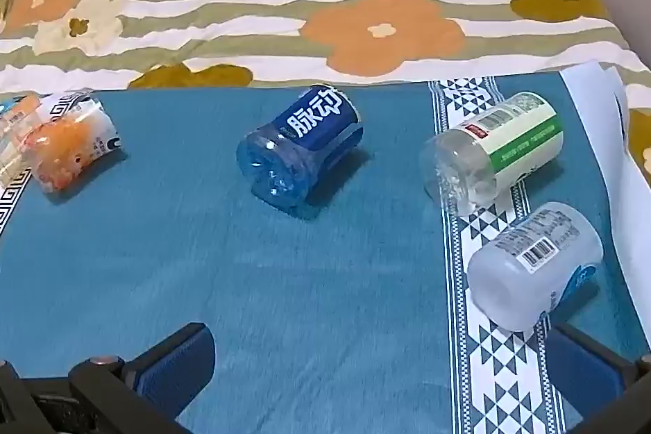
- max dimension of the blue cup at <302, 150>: 10 centimeters
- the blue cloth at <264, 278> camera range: 36 centimeters
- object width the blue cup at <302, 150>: 6 centimeters
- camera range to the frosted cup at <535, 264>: 30 centimeters
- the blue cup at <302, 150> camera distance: 37 centimeters
